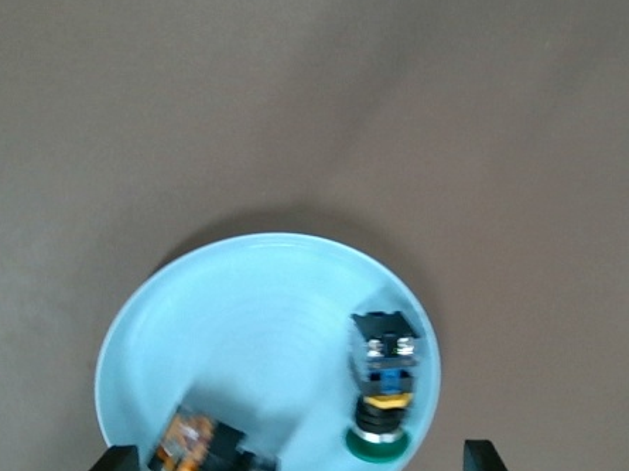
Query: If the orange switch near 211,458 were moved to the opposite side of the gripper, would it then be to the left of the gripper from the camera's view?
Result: no
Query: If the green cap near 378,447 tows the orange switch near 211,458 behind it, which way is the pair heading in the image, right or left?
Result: right
